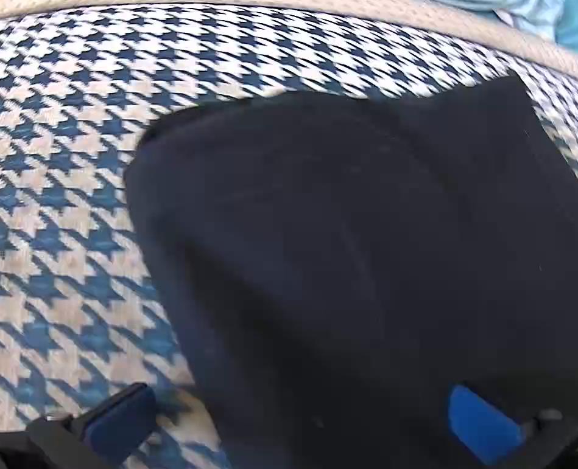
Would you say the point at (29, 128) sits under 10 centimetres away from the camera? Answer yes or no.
No

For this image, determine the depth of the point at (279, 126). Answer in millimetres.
172 millimetres

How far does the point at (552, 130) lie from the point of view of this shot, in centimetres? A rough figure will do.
30 centimetres

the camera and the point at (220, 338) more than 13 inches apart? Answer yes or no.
No

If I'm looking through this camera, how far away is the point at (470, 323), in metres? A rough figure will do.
0.17 metres

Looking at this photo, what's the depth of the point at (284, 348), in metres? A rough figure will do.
0.14 metres

